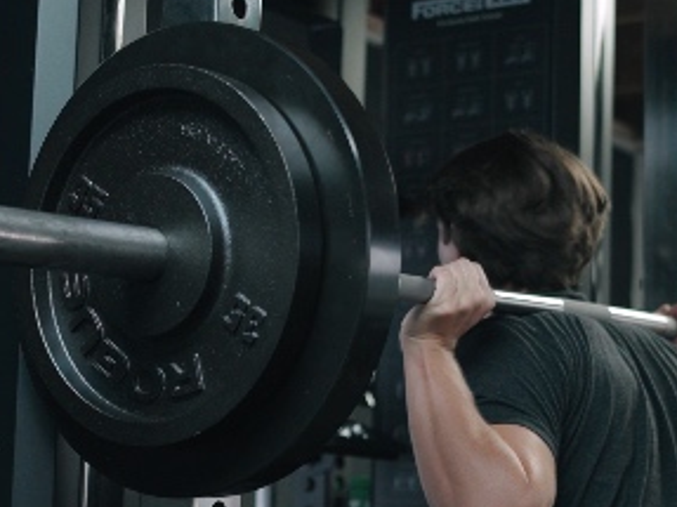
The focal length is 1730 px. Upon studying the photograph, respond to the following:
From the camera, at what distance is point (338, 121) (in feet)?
4.20

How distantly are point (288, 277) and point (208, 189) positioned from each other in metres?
0.12

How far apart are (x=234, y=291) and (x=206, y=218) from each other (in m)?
0.06

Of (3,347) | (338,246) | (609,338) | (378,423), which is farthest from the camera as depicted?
(378,423)

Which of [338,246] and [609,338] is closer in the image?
[338,246]

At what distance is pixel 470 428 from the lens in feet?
5.80

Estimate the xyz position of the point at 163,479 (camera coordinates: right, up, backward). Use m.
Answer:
(-0.14, -0.18, -1.36)

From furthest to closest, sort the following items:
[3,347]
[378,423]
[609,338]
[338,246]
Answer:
1. [378,423]
2. [609,338]
3. [3,347]
4. [338,246]

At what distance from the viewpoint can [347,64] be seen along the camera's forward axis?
3.24m

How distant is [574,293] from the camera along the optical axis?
2.08 metres

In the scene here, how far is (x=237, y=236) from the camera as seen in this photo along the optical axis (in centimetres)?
133

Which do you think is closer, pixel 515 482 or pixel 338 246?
pixel 338 246

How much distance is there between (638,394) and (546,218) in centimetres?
24

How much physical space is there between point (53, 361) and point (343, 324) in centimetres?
29

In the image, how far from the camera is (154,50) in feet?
4.54

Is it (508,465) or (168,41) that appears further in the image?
(508,465)

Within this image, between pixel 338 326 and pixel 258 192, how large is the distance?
0.12 m

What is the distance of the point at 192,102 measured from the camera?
136cm

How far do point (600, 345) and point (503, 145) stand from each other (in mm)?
295

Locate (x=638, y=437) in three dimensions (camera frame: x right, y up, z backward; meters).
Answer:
(0.33, -0.20, -1.90)

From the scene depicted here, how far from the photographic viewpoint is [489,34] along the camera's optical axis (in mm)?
3033

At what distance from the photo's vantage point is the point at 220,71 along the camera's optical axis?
52.3 inches

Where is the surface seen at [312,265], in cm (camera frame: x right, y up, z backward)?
(-2, -1, -128)
